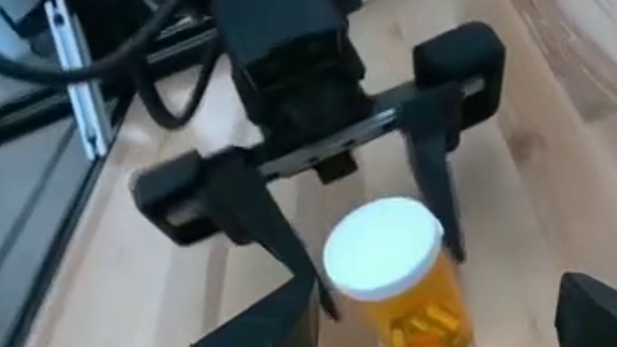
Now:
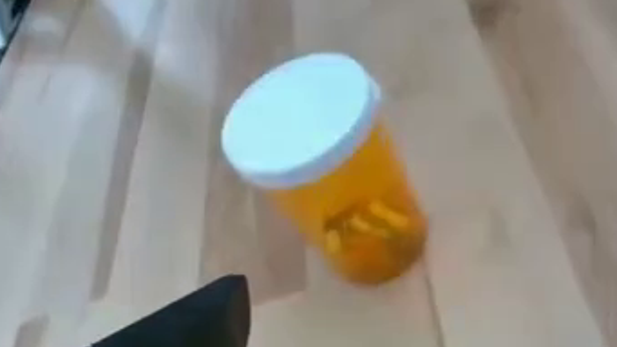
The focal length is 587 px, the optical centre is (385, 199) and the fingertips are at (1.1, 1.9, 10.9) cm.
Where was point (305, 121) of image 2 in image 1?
[387, 251]
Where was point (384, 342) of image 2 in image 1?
out of view
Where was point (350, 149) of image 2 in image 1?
[421, 273]
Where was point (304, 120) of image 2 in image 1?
[387, 250]
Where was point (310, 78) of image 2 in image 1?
[389, 218]
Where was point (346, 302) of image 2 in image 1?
out of view
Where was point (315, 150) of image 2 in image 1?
[396, 274]
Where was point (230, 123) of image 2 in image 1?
[328, 252]
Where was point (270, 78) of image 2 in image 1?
[356, 216]
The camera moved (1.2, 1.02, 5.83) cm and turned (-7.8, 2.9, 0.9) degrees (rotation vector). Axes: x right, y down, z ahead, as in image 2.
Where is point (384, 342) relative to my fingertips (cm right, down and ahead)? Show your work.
In image 1: out of view, so can't triangulate
Depth: about 18.4 cm
Right of the camera = (x - centre x) * depth / focal length = (384 - 385) * 18.4 / 587 = 0.0 cm
Down from the camera = (y - centre y) * depth / focal length = (342 - 199) * 18.4 / 587 = 4.5 cm
From the fingertips = (right, down, depth) - fingertips = (0.0, 4.5, 18.4) - (1.1, 1.9, 10.9) = (-1.1, 2.6, 7.5) cm
Is that point where the fingertips would close? no
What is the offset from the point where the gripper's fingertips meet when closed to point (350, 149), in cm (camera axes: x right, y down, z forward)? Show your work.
In image 1: (421, 273)
Lens distortion: small
Corrected for the turn = (421, 273) rotated by (7.8, -2.9, -0.9) degrees = (392, 192)
Shift in y = 192 - 149 = 43 px
Pixels from centre = 192 - 199 = -7 px
Depth = (focal length * move down - pixels from centre * move ahead) / shift = (587 * 1.02 - (-7) * 5.83) / 43 = (598.74 - (-40.81)) / 43 = 639.55 / 43 = 14.9 cm
Right of the camera = (x - centre x) * depth / focal length = (350 - 385) * 14.9 / 587 = -0.9 cm
Down from the camera = (y - centre y) * depth / focal length = (149 - 199) * 14.9 / 587 = -1.3 cm
From the fingertips = (right, down, depth) - fingertips = (-0.9, -1.3, 14.9) - (1.1, 1.9, 10.9) = (-2.0, -3.2, 4.0) cm
Is that point where the fingertips would close? no
